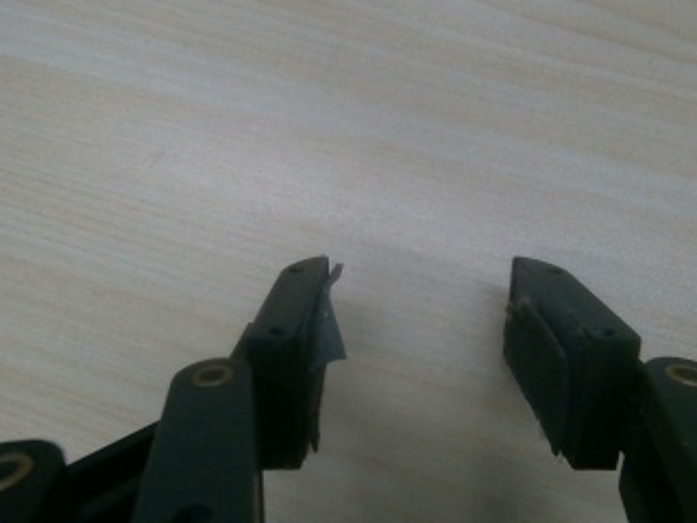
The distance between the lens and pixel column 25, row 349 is 133 millimetres.
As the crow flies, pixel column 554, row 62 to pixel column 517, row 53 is 11 millimetres.
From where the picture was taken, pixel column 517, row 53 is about 132 millimetres away.
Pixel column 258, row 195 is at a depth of 133 millimetres.
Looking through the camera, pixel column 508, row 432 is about 115 millimetres away.
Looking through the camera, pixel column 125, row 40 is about 147 millimetres away.
